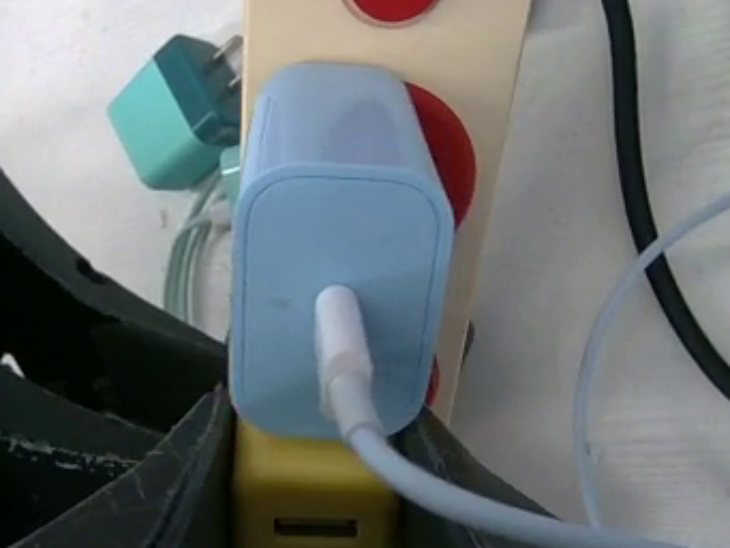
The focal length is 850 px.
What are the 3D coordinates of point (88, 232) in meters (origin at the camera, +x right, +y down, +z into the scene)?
(-0.119, -0.018, 0.360)

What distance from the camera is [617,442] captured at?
26.4cm

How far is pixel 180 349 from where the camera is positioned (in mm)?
200

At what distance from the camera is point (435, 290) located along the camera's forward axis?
0.352ft

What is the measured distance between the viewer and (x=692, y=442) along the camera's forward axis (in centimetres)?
25.4

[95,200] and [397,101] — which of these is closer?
[397,101]

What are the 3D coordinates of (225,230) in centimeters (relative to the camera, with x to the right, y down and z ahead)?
(-5.4, -1.7, 32.7)

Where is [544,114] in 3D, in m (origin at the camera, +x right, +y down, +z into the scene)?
(0.056, -0.050, 0.271)

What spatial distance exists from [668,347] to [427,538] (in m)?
0.19

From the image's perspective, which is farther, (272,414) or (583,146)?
(583,146)

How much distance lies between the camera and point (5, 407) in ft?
0.48

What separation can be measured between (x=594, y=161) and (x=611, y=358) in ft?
0.20

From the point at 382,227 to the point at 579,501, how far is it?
195 millimetres

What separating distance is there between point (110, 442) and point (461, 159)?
8.6 centimetres

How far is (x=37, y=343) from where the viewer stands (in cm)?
19.7

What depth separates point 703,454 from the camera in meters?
0.25

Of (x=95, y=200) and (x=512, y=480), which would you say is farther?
(x=95, y=200)

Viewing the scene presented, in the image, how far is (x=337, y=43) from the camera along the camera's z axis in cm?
13.4

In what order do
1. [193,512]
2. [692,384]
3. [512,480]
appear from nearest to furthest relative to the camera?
[193,512]
[692,384]
[512,480]

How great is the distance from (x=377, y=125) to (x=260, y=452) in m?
0.05

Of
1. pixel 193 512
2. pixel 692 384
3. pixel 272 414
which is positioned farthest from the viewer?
pixel 692 384

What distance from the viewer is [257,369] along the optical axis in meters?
0.11

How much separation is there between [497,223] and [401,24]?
153 millimetres
